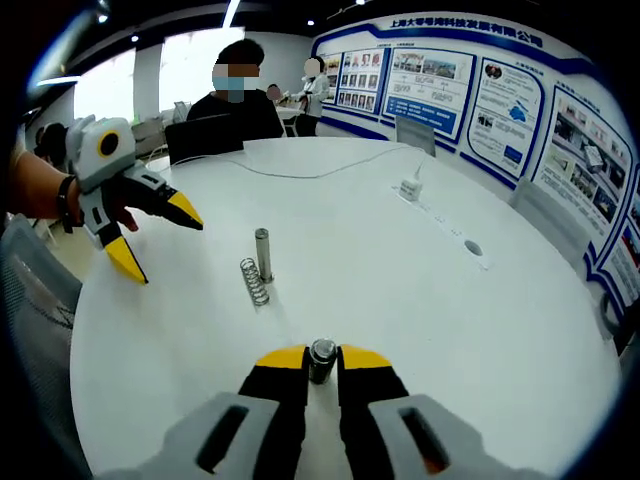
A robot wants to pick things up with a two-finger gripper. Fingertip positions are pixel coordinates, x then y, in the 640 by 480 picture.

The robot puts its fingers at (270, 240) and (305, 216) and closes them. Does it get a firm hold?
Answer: No

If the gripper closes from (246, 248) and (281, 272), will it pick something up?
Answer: Yes

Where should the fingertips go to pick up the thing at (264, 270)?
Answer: [[238, 271], [281, 243]]

